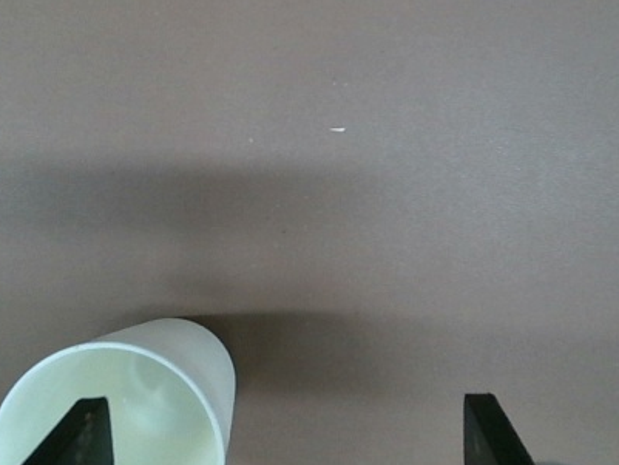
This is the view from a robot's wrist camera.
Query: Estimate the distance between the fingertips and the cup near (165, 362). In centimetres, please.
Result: 5.0 cm
